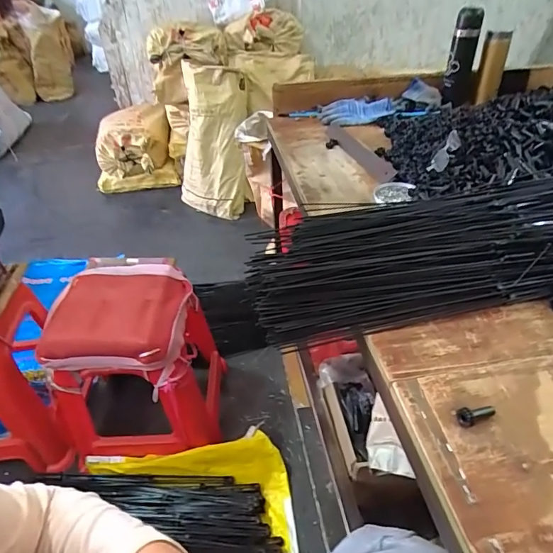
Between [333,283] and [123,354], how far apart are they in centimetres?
54.9

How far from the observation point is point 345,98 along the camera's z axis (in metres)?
1.08

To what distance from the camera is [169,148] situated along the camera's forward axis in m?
2.29

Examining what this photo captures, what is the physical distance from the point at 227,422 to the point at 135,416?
499 mm

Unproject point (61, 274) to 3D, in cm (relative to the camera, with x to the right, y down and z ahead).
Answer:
(-89.3, -1.0, 174.9)

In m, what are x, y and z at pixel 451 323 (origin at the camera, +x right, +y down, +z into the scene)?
(0.220, 0.059, 0.531)

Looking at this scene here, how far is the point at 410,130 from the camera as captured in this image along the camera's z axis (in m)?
0.93

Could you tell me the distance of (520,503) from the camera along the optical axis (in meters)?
0.36

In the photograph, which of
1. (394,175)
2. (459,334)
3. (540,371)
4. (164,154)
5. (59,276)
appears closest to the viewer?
(540,371)

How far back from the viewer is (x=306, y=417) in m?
1.24

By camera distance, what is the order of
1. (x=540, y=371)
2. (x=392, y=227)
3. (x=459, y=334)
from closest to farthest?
(x=540, y=371) < (x=459, y=334) < (x=392, y=227)

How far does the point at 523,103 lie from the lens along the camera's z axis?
0.99 m

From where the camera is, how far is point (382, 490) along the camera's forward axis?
0.92 m

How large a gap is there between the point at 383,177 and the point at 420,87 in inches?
17.80

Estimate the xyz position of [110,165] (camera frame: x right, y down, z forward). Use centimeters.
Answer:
(-86.1, -57.7, 219.1)

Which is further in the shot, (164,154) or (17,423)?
(164,154)

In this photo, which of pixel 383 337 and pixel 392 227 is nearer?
pixel 383 337

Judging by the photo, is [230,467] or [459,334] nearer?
[459,334]

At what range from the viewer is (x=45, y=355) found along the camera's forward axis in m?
0.89

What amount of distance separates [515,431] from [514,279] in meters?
0.20

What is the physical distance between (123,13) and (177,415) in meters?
2.23

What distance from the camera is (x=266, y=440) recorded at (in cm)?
110.6

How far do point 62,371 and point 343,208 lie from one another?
70.7 cm
